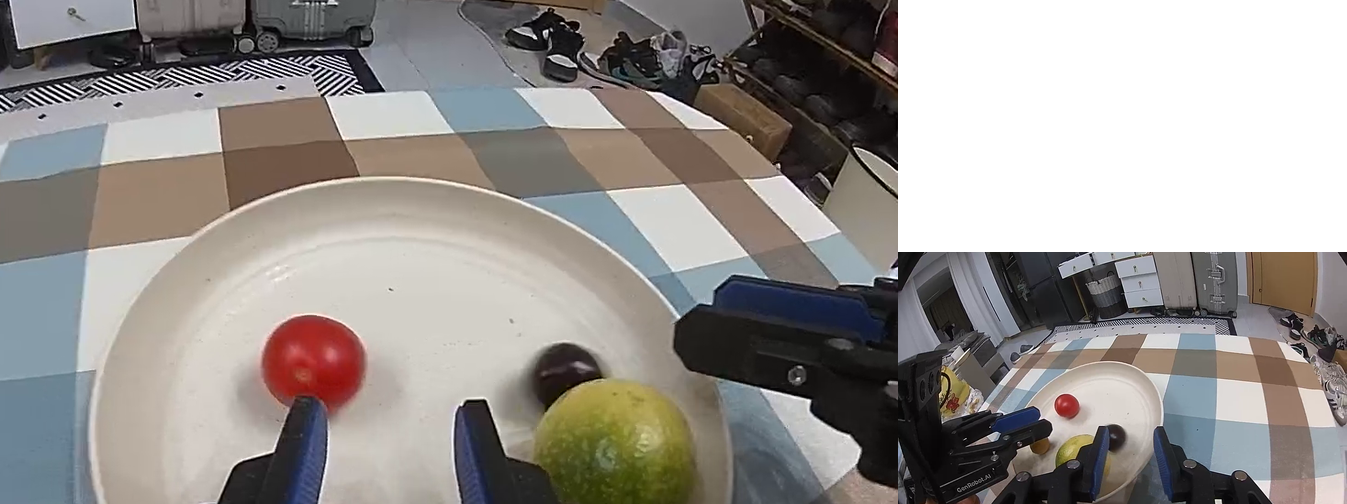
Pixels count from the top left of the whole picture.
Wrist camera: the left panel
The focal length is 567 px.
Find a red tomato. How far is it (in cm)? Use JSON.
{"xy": [312, 362], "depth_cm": 15.0}
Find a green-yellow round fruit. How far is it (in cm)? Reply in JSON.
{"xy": [617, 462], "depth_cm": 12.3}
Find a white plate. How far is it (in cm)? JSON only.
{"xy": [405, 245], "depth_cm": 23.0}
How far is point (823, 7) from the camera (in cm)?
108.2
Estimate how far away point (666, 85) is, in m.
1.542
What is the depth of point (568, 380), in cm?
17.6
